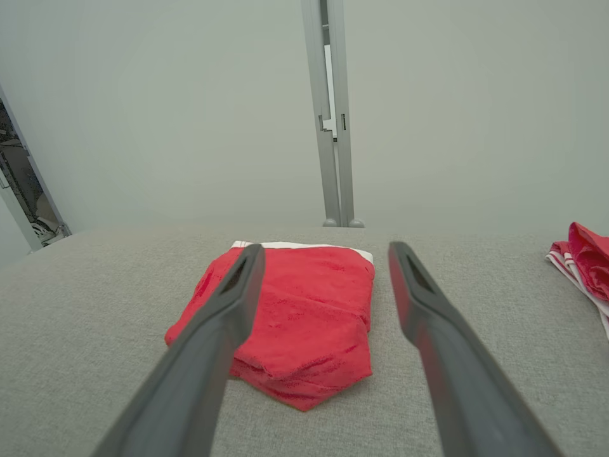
deeper of the spot at x=203, y=369 and the spot at x=325, y=270: The spot at x=325, y=270
deeper of the spot at x=278, y=116 and the spot at x=62, y=277: The spot at x=278, y=116
deeper of the spot at x=204, y=245 and the spot at x=148, y=332: The spot at x=204, y=245
the spot at x=278, y=116 to the spot at x=325, y=270 straight line: 556 millimetres
